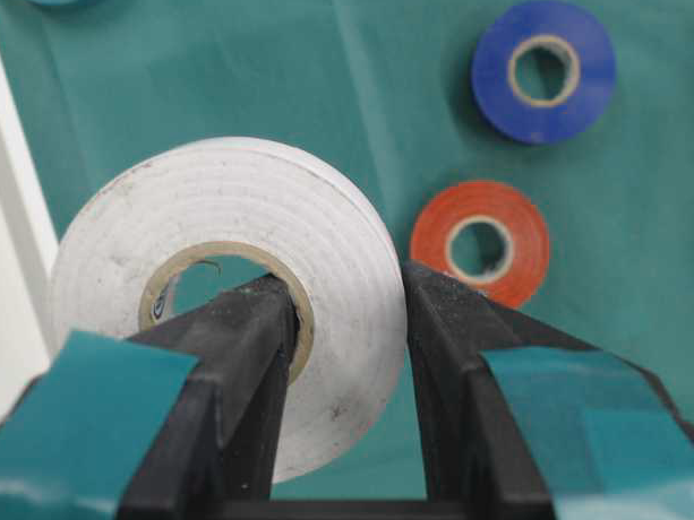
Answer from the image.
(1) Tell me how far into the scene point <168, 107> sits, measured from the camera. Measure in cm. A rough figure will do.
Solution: About 41 centimetres
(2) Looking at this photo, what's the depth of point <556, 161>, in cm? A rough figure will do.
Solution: About 41 centimetres
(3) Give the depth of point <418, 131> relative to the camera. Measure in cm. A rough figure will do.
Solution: About 41 centimetres
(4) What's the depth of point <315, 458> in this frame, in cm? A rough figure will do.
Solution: About 16 centimetres
